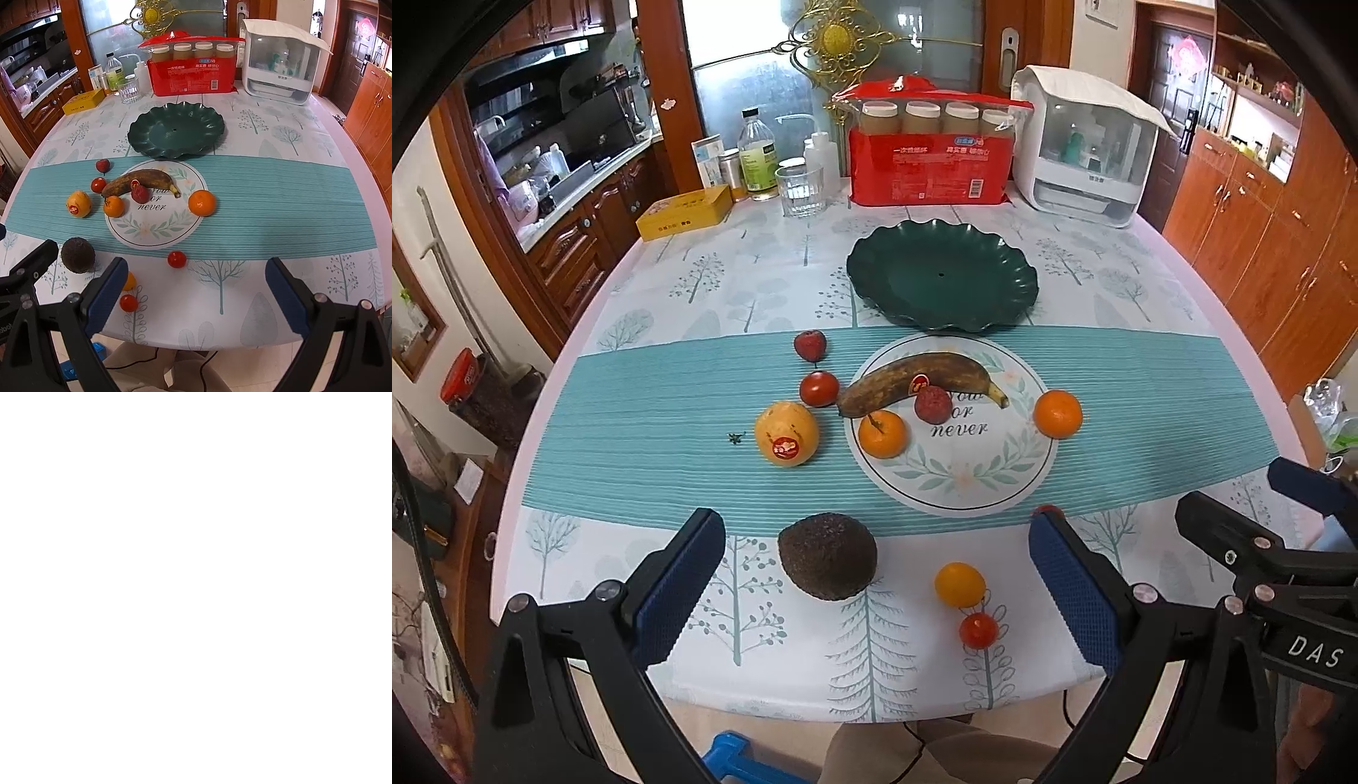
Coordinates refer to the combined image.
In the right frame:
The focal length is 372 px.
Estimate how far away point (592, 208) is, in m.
1.15
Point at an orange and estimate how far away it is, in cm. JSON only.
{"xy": [1058, 413], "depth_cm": 29.9}
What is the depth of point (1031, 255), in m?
0.50
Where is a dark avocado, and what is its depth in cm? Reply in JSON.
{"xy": [827, 557], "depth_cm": 22.0}
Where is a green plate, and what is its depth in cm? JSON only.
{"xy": [995, 301], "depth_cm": 42.4}
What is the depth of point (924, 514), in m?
0.29
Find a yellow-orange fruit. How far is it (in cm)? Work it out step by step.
Pixel: (785, 433)
Opposite edges: (762, 411), (810, 458)
Span in pixels = √((810 − 762)² + (458 − 411)²) = 67 px
Real span ≈ 5.3 cm
Depth = focal length × real span / span in pixels = 372 × 5.3 / 67 = 29.4 cm
